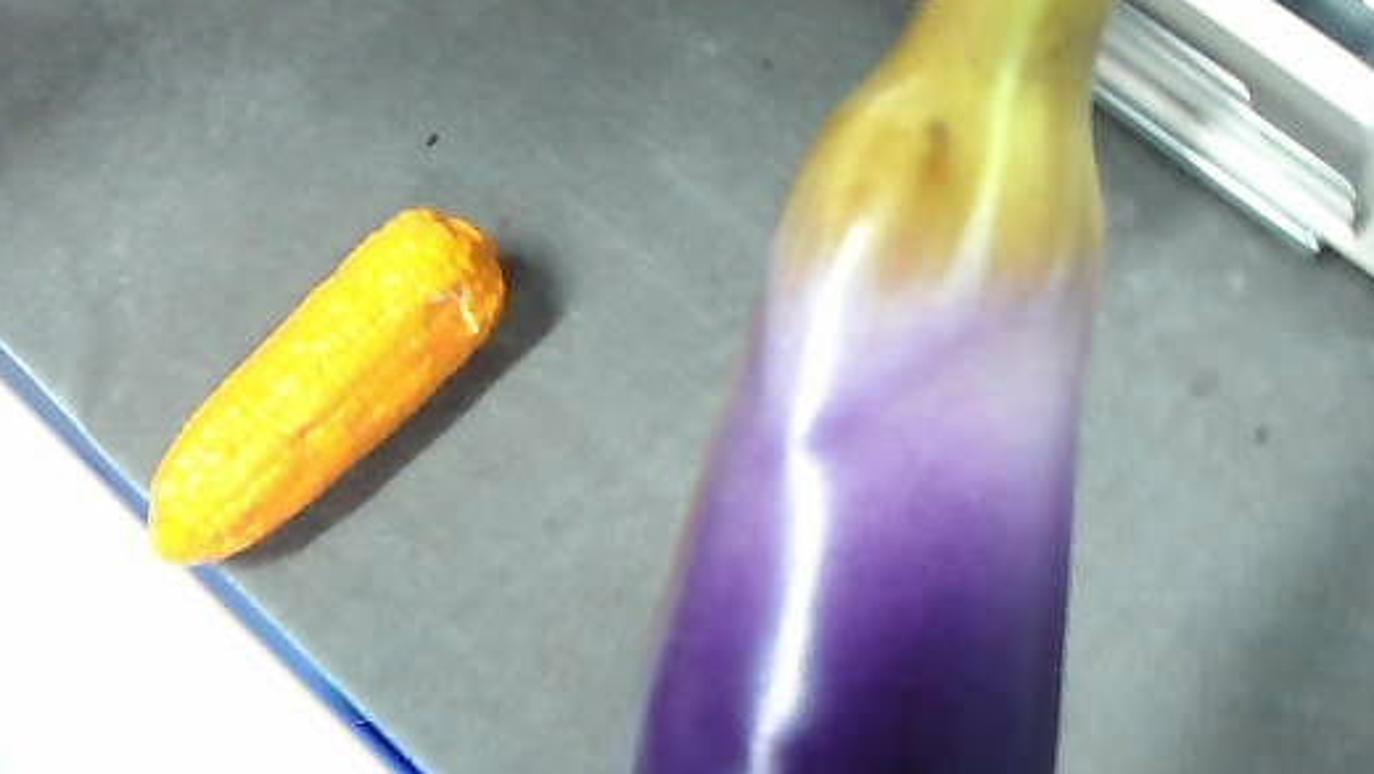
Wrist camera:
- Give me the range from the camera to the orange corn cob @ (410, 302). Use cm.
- 36 centimeters
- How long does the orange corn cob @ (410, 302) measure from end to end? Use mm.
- 136 millimeters
